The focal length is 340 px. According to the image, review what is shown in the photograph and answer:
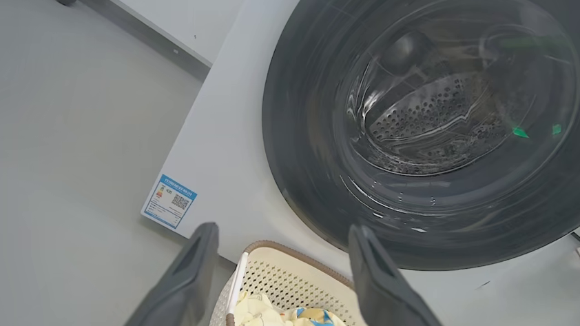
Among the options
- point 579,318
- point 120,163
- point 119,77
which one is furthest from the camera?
point 579,318

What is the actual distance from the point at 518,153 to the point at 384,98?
0.205m

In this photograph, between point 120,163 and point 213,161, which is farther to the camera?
point 120,163

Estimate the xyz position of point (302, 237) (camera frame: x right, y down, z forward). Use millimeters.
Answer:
(22, 130, 586)

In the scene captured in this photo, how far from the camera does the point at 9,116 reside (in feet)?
2.017

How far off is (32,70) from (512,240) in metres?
0.973

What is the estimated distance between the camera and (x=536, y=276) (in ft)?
5.791

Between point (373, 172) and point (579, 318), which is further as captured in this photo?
point (579, 318)

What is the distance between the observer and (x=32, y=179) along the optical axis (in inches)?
21.82

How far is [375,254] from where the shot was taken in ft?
0.296

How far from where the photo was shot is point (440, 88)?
484 mm

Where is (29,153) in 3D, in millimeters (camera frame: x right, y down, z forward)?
(-462, -18, 585)

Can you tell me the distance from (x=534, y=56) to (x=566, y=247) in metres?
3.007

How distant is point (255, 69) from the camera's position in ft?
1.437

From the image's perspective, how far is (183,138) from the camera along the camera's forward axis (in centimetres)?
50.3

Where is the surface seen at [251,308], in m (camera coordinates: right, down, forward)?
(-0.067, 0.250, 0.568)

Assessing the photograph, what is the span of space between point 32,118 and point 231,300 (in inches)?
21.18

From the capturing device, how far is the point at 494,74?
1.496 ft

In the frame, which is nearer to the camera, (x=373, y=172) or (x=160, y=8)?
(x=373, y=172)

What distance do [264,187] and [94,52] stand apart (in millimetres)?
701

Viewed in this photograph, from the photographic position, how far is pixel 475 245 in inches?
20.14

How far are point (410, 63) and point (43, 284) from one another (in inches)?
23.19

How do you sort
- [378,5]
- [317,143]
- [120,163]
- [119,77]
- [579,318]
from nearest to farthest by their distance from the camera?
[378,5] → [317,143] → [120,163] → [119,77] → [579,318]
